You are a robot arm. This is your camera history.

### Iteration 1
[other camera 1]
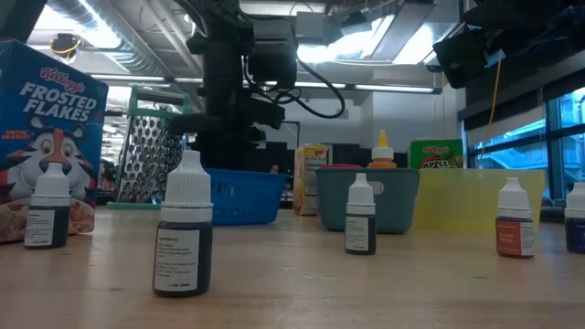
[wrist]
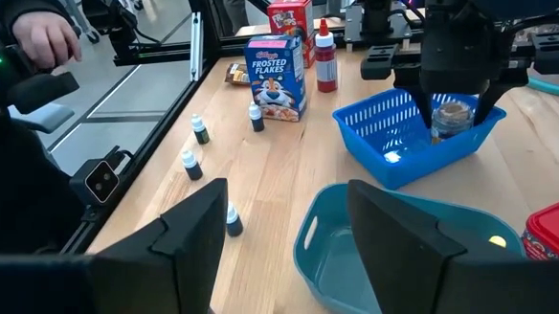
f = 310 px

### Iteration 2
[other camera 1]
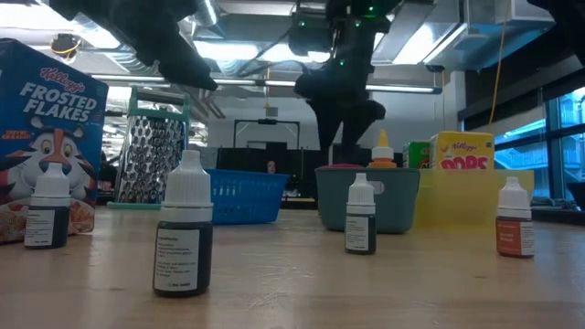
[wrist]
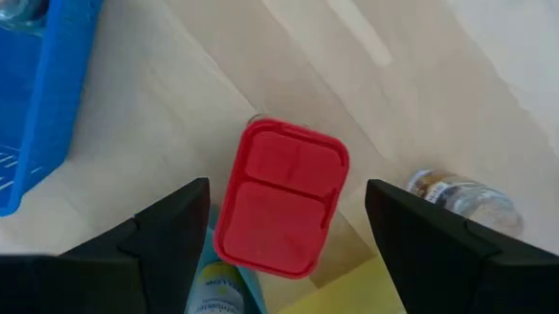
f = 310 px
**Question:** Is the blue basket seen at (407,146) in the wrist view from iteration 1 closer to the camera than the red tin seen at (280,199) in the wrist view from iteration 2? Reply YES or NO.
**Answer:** NO.

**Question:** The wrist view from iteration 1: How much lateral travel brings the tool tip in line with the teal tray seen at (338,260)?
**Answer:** 2.4 inches to the right.

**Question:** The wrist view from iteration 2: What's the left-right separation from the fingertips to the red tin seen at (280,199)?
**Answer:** 0.1 inches to the left.

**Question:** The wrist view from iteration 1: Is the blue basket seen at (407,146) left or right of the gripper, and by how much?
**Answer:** 6.9 inches to the right.

